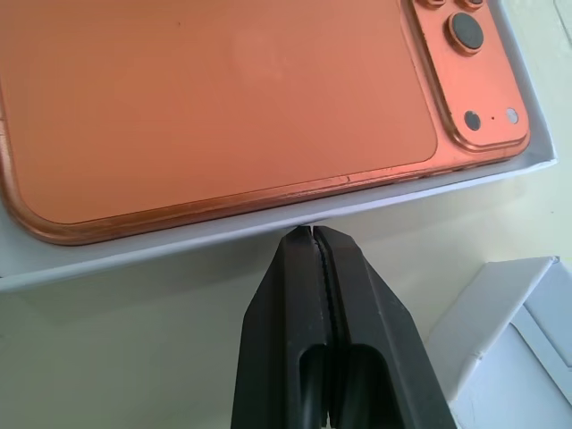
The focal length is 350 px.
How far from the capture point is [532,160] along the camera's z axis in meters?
0.136

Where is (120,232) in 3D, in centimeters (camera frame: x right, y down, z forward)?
(-3.6, 0.4, 7.9)

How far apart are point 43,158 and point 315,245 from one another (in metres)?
0.063

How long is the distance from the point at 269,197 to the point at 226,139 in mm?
18

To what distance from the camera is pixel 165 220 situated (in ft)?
0.266

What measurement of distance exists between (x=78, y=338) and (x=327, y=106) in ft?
0.303

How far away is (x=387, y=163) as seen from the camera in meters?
0.107

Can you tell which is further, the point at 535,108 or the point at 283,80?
the point at 535,108

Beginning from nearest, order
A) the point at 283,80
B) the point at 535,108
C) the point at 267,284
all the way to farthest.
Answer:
the point at 267,284
the point at 283,80
the point at 535,108

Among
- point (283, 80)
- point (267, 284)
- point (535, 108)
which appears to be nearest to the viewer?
point (267, 284)

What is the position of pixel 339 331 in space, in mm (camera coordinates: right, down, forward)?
(10, 20, 61)

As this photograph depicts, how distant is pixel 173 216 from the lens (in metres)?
0.082

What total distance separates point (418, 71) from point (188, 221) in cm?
9.2

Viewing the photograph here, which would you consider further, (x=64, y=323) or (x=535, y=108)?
(x=535, y=108)

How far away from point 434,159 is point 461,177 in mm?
22

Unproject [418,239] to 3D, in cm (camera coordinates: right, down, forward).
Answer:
(5.3, 1.0, 13.6)

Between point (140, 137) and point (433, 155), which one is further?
point (433, 155)

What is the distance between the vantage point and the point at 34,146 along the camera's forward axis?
75mm

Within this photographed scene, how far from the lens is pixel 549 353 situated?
0.454ft

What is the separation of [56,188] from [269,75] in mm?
60

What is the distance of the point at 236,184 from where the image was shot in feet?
0.287

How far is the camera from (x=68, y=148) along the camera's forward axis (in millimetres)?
77

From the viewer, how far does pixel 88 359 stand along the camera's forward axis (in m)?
0.090
